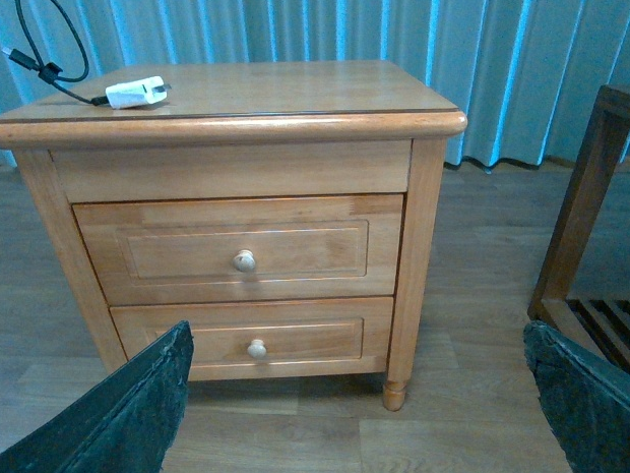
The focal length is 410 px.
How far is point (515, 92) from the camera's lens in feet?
5.047

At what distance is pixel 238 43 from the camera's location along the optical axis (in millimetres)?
1496

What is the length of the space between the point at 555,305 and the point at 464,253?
0.980 ft

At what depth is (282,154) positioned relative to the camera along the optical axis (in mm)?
417

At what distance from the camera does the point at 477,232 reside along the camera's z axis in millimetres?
1180

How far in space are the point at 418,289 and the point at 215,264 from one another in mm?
258

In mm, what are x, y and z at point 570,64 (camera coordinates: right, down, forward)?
(937, -630, 1465)

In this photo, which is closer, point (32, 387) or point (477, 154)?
point (32, 387)

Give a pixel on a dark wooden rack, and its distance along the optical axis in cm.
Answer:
[588,224], 74.5 cm

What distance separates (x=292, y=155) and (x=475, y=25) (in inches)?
52.60

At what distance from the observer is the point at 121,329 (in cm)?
54.2

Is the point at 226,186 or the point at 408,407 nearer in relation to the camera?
the point at 226,186

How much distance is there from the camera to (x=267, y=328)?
55.5 centimetres

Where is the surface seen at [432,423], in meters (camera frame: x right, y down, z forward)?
(0.192, 0.307, 0.654)

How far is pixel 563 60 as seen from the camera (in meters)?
1.414

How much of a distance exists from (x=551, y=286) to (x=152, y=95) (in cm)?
80.1

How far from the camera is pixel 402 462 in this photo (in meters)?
0.600

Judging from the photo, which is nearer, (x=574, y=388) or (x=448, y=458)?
(x=574, y=388)
